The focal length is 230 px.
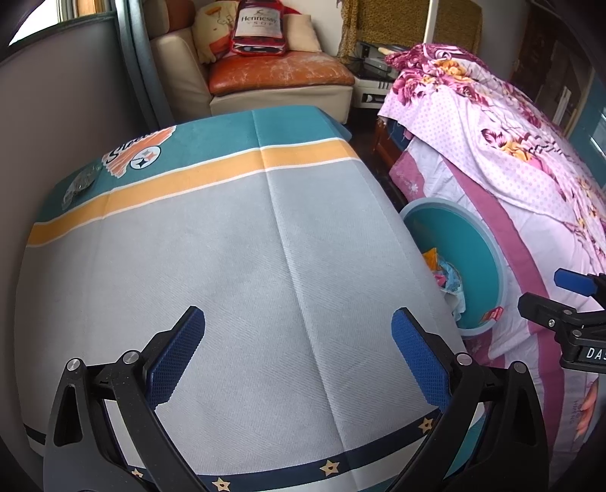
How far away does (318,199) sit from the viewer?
0.838 ft

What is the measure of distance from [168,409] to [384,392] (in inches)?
7.20

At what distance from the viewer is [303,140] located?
0.316 metres

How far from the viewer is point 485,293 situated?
0.307 metres

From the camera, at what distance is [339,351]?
6.83 inches

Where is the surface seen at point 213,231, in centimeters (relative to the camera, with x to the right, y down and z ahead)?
(-8.7, -1.6, 23.3)

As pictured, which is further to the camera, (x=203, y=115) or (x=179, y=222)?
(x=203, y=115)

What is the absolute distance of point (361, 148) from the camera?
45.03 inches

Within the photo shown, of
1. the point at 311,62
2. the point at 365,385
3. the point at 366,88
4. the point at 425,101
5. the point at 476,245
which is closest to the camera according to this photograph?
the point at 365,385

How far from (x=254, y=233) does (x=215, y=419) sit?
7.05 inches

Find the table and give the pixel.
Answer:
(227, 265)

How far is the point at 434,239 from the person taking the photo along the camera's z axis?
40.7 cm

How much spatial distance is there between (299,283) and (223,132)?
0.281 metres

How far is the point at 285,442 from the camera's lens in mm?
133

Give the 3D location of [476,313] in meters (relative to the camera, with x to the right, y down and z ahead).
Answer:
(0.313, 0.116, 0.305)

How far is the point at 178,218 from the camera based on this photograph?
24.2cm

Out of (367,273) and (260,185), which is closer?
(367,273)

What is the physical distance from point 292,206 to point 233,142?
0.160 metres

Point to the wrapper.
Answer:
[80, 184]
